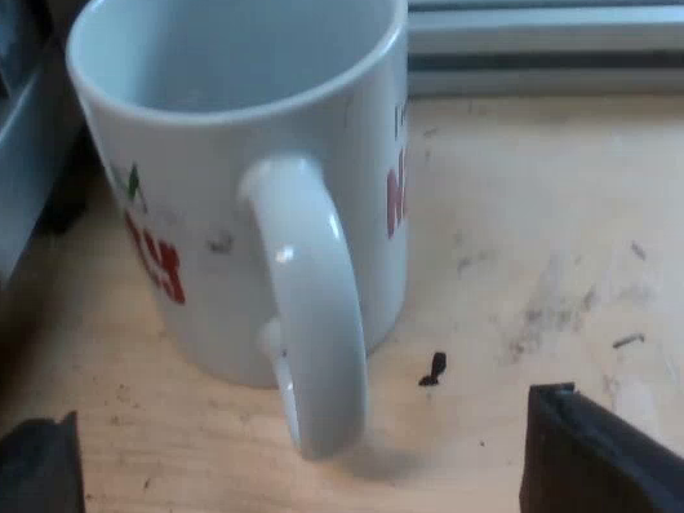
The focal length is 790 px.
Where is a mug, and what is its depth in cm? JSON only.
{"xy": [240, 85], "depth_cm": 24.1}
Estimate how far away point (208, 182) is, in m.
0.175
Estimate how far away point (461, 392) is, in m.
0.227
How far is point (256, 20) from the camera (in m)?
0.232
